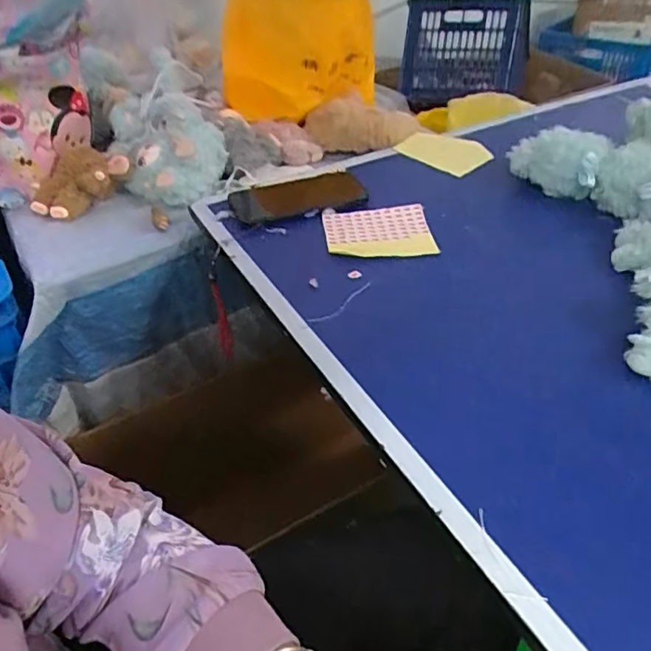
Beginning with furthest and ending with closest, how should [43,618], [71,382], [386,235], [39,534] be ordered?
[71,382] > [386,235] > [43,618] > [39,534]

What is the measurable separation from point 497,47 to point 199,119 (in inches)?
39.98

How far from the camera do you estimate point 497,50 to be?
1.455m

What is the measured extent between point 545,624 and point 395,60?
1.669 metres

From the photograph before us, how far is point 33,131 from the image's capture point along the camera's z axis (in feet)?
2.335

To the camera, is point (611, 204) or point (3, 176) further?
point (3, 176)

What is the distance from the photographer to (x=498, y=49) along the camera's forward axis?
1.436 m

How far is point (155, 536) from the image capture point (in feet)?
1.181

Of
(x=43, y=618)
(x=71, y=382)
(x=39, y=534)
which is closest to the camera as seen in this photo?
(x=39, y=534)

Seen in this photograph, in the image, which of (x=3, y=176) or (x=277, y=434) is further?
(x=277, y=434)

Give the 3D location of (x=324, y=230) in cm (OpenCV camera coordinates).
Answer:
(-0.1, -10.9, 64.2)

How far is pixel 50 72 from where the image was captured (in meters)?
0.695

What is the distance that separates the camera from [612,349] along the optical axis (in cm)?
49.2

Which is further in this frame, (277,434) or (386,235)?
(277,434)

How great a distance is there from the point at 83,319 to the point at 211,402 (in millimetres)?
233

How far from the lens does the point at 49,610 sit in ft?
1.045

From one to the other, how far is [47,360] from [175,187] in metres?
0.270

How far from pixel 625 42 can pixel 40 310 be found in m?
2.007

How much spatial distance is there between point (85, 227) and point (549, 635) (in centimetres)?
65.7

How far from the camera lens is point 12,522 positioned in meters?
0.270

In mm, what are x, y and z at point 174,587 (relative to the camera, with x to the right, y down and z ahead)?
(-91, 157, 334)

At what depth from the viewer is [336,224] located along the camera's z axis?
0.653m

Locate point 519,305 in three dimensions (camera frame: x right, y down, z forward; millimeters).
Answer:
(214, -22, 616)
